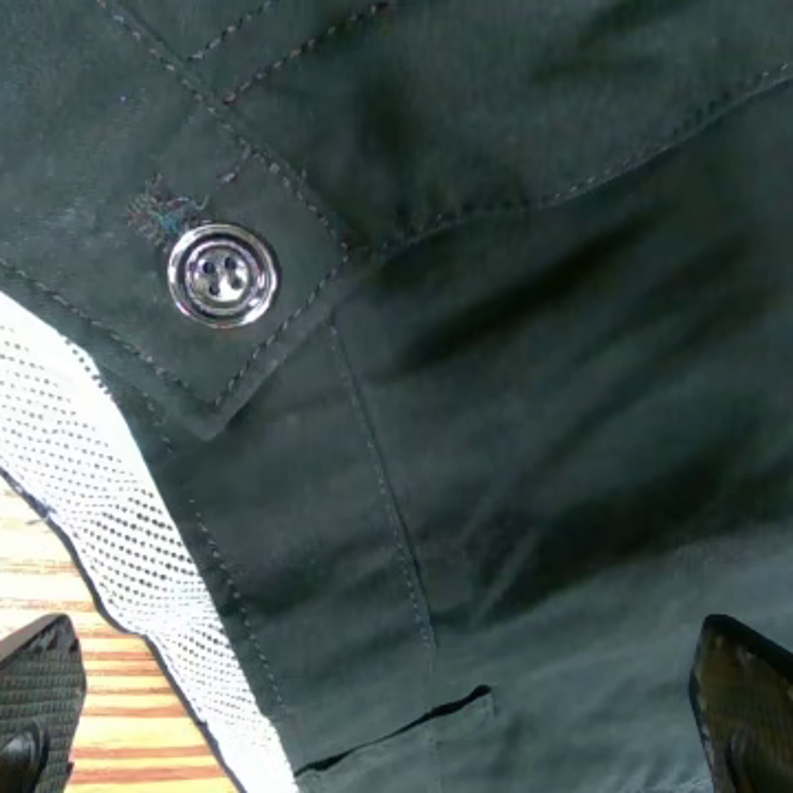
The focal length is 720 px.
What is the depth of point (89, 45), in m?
0.092
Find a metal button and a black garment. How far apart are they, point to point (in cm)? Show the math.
Metal button: pixel (223, 276), depth: about 11.0 cm
Black garment: pixel (659, 375), depth: about 14.7 cm
Gap across the image: about 8.2 cm
Depth gap = 14.7 - 11.0 = 3.7 cm
Total distance = sqrt(gap across the image^2 + depth gap^2) = sqrt(8.2^2 + 3.7^2) = 9.0 cm
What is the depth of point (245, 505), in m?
0.131
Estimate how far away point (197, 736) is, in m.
0.161
